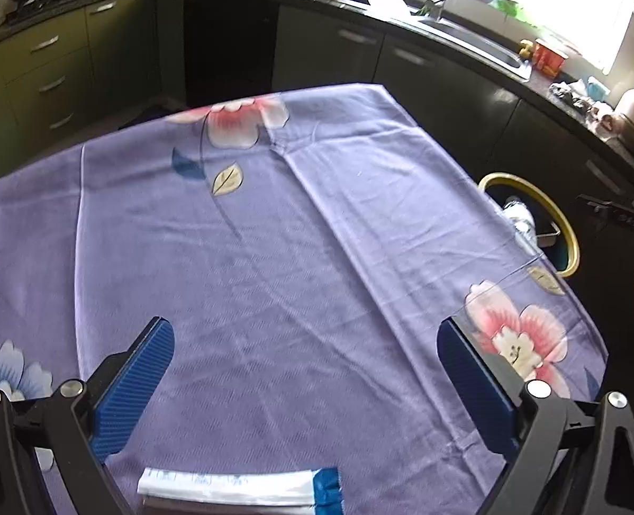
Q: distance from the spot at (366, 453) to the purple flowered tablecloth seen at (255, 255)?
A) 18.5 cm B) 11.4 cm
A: A) 18.5 cm
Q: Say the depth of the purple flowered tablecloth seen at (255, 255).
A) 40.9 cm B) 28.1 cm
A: B) 28.1 cm
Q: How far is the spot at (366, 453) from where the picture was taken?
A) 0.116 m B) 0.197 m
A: B) 0.197 m
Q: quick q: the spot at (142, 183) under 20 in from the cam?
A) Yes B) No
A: A) Yes
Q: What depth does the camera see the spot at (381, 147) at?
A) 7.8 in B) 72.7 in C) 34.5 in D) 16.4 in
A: D) 16.4 in
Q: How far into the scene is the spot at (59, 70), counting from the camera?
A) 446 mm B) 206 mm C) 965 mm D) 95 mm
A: C) 965 mm
